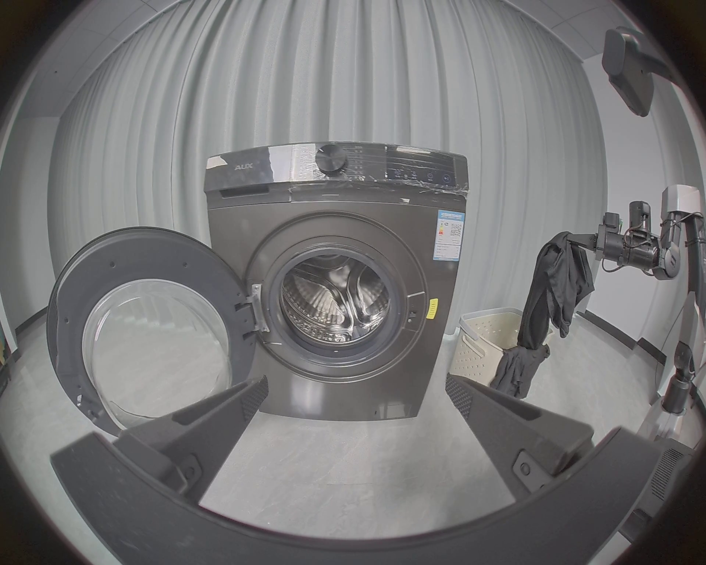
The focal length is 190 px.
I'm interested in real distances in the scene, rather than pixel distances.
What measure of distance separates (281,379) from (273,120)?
3.581 feet

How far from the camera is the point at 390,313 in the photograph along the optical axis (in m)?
0.463

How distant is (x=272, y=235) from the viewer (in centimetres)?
39.7

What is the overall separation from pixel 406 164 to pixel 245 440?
3.071ft

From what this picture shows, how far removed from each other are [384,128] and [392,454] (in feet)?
4.367

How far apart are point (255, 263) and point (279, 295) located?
100mm

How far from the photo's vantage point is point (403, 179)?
34.4 centimetres

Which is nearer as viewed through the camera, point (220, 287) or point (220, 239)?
point (220, 287)

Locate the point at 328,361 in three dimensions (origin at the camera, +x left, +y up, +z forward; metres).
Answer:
(0.068, -0.219, 0.506)

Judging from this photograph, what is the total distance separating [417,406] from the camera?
58.0 cm

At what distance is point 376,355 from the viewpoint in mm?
499

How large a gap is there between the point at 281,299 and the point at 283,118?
88.7 centimetres

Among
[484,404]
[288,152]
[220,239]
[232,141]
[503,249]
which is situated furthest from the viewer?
[503,249]

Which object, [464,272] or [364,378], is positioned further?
[464,272]

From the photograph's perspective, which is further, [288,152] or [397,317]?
[397,317]

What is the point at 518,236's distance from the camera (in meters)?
0.925

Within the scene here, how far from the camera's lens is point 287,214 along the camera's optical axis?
1.230 ft

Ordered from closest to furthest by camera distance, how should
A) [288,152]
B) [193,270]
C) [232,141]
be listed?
1. [193,270]
2. [288,152]
3. [232,141]

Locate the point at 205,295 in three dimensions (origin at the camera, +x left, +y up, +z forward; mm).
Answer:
(289, -26, 319)

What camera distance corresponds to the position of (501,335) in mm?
769

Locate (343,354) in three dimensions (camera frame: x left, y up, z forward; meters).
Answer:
(0.024, -0.205, 0.519)

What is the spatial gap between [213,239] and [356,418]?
712mm

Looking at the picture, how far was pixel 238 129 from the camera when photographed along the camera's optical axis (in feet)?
2.275
